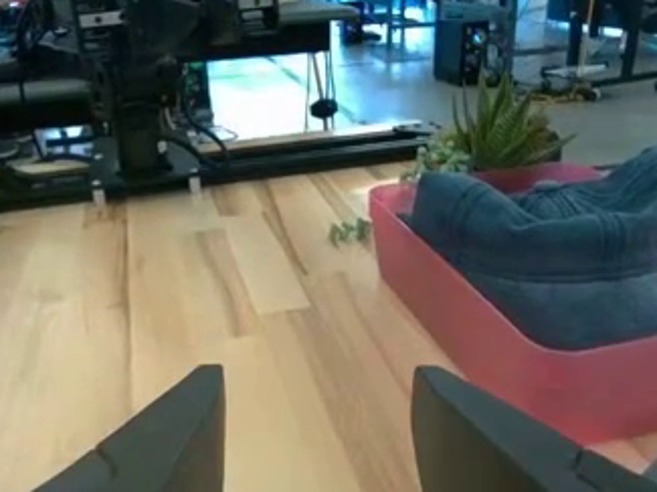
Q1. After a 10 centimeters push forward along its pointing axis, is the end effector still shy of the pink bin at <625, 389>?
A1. Yes

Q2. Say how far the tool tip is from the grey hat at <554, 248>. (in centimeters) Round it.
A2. 31 centimeters

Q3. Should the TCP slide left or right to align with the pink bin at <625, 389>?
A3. Right

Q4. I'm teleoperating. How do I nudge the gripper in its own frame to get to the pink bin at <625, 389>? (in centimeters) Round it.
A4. Right 17 centimeters, down 11 centimeters and forward 19 centimeters

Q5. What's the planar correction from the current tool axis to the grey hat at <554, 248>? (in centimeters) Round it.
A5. Right 15 centimeters and down 6 centimeters

